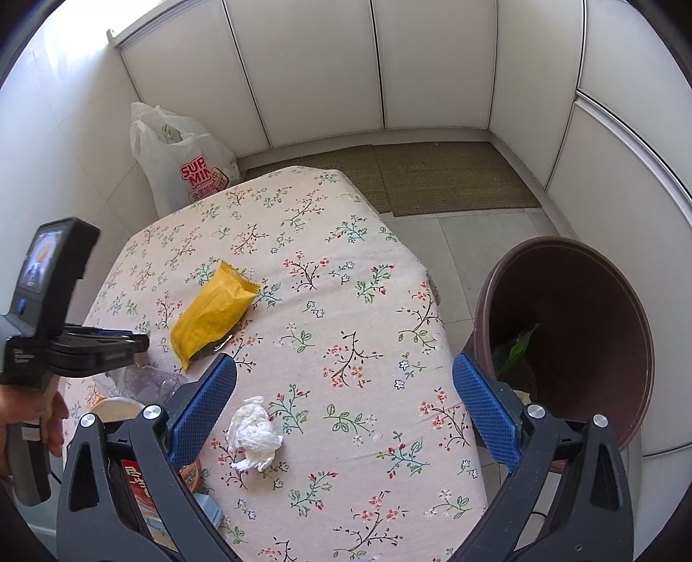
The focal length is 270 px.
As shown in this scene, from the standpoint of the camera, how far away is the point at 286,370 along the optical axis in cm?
23.7

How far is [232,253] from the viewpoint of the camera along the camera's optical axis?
0.331 meters

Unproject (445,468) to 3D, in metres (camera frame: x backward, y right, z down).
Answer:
(-0.168, 0.081, 0.153)

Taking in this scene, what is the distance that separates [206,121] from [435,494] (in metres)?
1.034

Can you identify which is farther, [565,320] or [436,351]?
[565,320]

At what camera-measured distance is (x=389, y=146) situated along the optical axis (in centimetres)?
87.4

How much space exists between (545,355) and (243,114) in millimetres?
1021

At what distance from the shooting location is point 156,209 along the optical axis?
701 mm

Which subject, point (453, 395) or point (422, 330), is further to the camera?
point (422, 330)

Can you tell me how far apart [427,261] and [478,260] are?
0.129 m

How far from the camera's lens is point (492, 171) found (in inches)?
29.25

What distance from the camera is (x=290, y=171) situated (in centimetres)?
42.5

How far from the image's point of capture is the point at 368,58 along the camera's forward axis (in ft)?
1.896

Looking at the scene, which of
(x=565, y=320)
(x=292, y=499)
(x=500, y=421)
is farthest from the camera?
(x=565, y=320)

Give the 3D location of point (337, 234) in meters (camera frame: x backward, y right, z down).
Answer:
(-0.321, -0.010, -0.058)

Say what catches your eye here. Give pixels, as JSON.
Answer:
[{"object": "brown bin", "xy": [575, 337]}]

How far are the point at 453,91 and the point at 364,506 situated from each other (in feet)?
3.325

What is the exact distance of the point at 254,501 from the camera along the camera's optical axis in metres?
0.168
